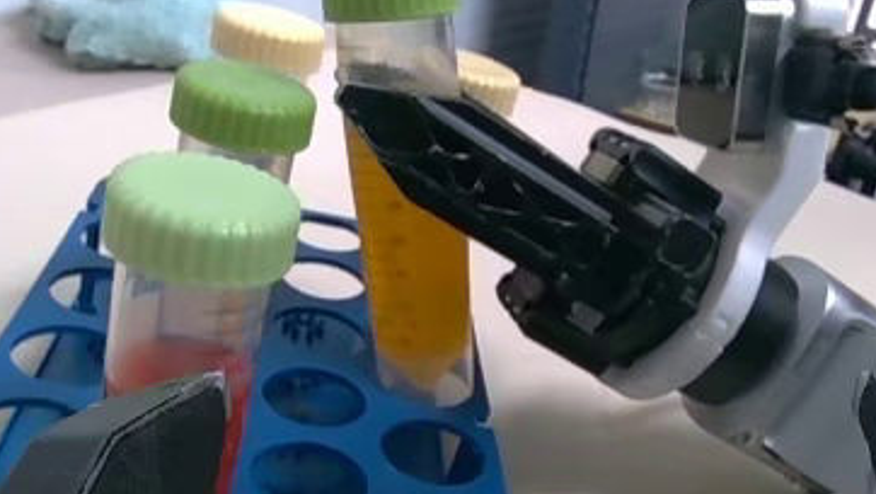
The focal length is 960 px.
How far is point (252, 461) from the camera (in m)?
0.225
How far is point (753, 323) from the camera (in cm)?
26.1
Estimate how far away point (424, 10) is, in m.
0.214
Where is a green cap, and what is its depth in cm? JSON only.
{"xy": [204, 221], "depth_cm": 15.7}
